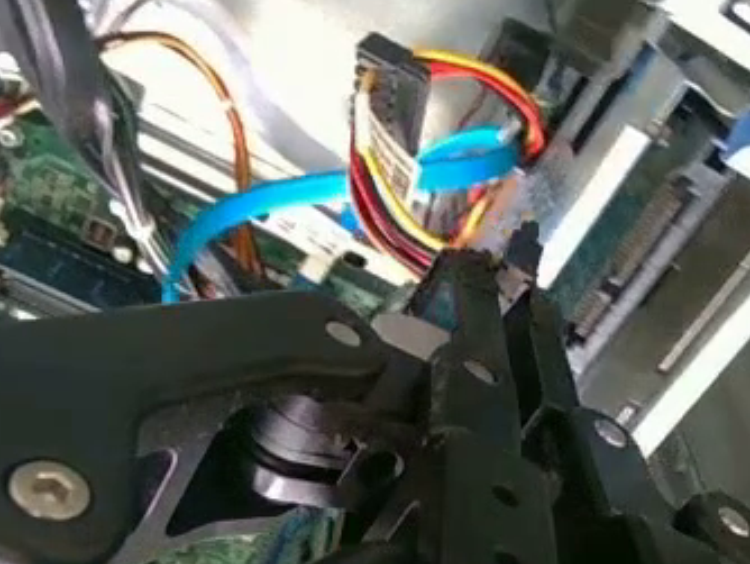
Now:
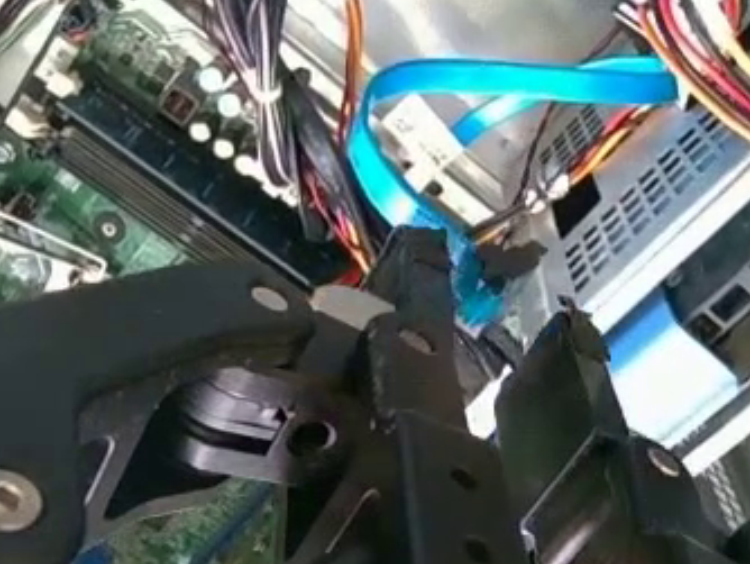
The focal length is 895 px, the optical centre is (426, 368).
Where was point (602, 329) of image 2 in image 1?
hidden
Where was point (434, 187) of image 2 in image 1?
[357, 261]
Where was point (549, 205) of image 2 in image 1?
hidden
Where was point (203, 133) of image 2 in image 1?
[125, 255]
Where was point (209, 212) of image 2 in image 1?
hidden
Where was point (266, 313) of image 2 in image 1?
on the gripper
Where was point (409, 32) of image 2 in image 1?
[301, 123]
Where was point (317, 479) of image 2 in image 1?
on the gripper
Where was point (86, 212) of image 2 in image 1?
hidden
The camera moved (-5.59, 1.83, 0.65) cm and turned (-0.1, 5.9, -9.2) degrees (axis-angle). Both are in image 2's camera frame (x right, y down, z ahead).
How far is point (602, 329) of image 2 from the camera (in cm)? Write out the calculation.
Same point in image 1: hidden, so can't triangulate
Estimated depth ~ 19.4 cm
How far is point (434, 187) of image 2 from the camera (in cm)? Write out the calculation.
Same point in image 1: (357, 261)
Lens distortion: small
Corrected for the turn = (357, 261) rotated by (0.1, -5.9, 9.2) degrees = (282, 241)
Parallax in x = 282 - 434 = -152 px
Pixels from centre = 282 - 426 = -144 px
Depth = (focal length * move right - pixels from centre * move ahead) / parallax = (895 * (-5.59) - (-144) * 0.65) / (-152) = (-5003.05 - (-93.6)) / (-152) = -4909.45 / (-152) = 32.3 cm
